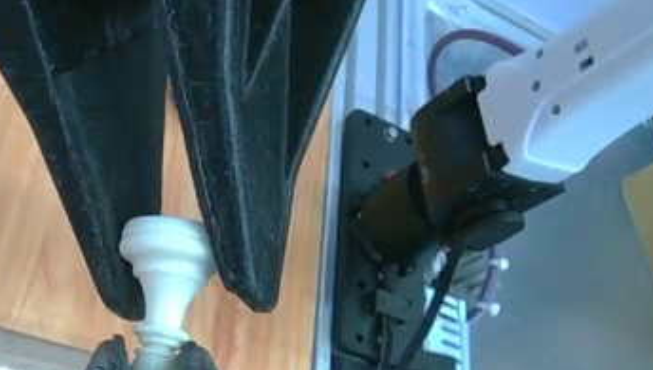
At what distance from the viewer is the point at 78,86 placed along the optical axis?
0.474 ft

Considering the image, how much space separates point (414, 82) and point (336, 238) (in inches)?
7.65

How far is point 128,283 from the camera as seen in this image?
0.15 m

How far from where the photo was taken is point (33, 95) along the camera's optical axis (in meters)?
0.14

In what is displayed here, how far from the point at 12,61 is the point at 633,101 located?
36.6cm

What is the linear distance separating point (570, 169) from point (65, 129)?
386 millimetres

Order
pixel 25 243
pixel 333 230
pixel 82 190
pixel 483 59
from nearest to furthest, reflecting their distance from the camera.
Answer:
pixel 82 190 < pixel 25 243 < pixel 333 230 < pixel 483 59

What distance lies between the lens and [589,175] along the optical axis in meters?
0.81

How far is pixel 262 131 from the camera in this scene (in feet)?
0.49

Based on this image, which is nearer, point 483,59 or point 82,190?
point 82,190

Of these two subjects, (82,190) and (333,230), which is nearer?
(82,190)

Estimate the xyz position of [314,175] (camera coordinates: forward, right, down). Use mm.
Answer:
(607, -12, -6)

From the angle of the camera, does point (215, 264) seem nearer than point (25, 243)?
Yes

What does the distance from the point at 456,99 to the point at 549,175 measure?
0.07 m

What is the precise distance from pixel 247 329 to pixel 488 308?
214 mm

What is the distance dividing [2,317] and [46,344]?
0.120 feet

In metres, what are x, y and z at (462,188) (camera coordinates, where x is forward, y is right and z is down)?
(0.498, 0.075, 0.003)

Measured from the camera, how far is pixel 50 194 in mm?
470

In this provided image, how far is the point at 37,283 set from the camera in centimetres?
44.0

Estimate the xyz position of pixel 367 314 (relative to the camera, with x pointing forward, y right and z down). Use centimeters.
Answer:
(56.8, 2.5, 8.8)

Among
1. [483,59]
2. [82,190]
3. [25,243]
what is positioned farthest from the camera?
[483,59]

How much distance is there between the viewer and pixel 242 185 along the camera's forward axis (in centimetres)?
13.7

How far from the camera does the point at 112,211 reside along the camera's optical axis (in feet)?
0.49
